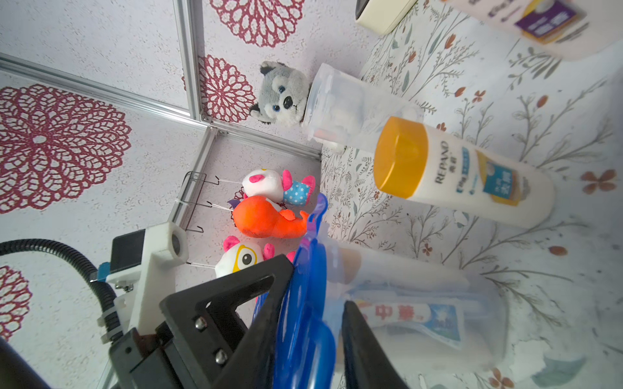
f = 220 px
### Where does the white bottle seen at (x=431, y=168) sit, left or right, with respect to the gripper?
Right.

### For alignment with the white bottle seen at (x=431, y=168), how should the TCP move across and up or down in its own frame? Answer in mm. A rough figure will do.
65 millimeters to the right / 46 millimeters up.

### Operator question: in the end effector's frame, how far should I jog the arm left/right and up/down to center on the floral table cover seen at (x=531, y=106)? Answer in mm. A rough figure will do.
167 millimeters to the right / 68 millimeters up.

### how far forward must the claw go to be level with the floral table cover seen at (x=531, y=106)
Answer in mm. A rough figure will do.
Approximately 112 millimeters.

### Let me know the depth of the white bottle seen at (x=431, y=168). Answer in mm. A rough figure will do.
Approximately 116 millimeters.

